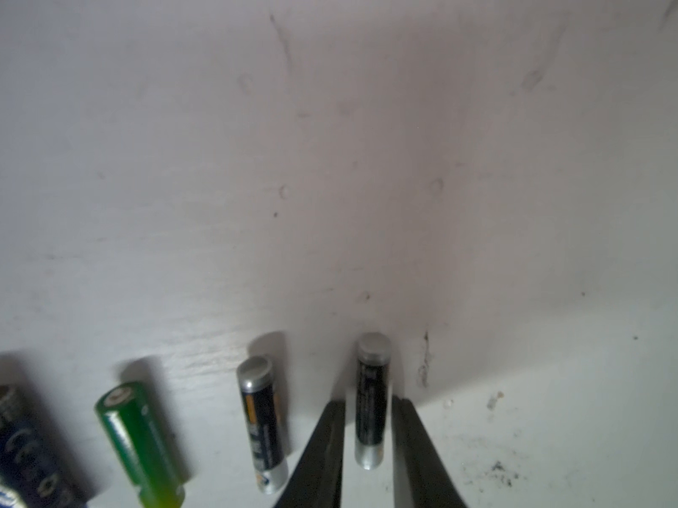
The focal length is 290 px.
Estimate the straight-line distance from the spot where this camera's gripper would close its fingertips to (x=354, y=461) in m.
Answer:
0.020

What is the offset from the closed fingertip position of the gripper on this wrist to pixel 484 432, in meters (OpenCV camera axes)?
(0.045, 0.012, 0.007)

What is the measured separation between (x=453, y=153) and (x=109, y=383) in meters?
0.111

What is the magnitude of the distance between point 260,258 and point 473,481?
0.385 feet

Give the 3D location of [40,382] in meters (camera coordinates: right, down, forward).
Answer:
(-0.080, 0.032, 0.084)

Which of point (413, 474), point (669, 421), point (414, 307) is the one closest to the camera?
point (413, 474)

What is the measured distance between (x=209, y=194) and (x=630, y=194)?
0.117 metres

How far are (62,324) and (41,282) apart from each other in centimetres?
1.1

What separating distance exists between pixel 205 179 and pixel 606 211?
111 mm

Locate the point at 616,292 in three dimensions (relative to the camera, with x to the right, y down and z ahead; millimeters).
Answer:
(92, 12, 87)

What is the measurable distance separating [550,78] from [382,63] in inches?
1.69

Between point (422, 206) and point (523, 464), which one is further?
point (523, 464)

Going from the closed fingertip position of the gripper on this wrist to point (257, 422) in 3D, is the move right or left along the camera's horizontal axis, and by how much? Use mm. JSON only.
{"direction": "left", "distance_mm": 31}

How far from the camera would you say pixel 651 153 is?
0.240 feet

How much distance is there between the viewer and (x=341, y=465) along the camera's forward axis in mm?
88

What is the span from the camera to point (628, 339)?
0.093 meters

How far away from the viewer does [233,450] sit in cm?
9.7

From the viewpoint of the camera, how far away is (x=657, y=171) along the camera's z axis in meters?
0.075

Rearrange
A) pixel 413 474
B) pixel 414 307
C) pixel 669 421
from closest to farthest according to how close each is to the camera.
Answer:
1. pixel 413 474
2. pixel 414 307
3. pixel 669 421

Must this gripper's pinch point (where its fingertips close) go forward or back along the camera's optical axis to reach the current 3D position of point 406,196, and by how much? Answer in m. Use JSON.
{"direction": "back", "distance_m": 0.021}

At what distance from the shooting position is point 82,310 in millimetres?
79

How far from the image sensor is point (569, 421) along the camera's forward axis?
104 mm

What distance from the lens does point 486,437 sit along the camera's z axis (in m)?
0.103

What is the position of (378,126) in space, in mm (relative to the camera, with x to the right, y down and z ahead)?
(10, -29, 68)

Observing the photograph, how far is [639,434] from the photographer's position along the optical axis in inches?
4.29

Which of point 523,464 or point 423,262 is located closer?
point 423,262

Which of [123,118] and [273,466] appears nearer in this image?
[123,118]
